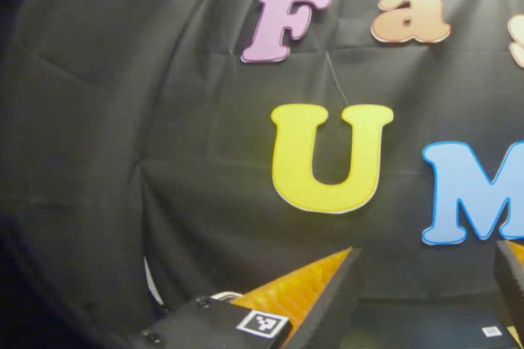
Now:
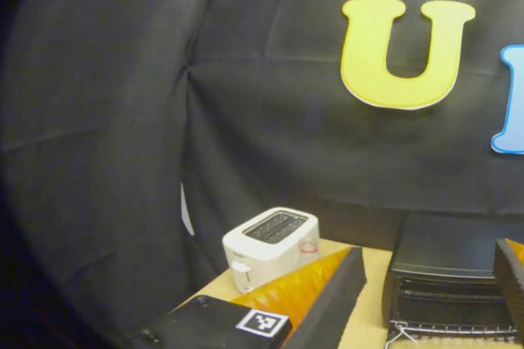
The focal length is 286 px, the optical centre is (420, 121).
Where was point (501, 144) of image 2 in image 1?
[431, 237]
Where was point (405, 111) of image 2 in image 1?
[334, 214]
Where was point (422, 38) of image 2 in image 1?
[344, 144]
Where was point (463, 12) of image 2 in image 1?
[382, 115]
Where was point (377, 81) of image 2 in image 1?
[306, 189]
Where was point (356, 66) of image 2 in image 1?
[285, 174]
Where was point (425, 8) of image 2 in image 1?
[345, 114]
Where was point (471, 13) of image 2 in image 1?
[390, 116]
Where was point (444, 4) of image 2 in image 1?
[364, 109]
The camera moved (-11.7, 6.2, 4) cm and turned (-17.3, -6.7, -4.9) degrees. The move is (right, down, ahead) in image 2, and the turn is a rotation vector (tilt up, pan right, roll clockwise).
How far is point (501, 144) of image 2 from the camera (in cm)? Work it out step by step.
Same point in image 1: (431, 237)
Lens distortion: too large to triangulate
Depth by eye ~ 71.3 cm
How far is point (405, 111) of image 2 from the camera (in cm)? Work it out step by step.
Same point in image 1: (334, 214)
Lens distortion: too large to triangulate
Depth by eye ~ 71.9 cm
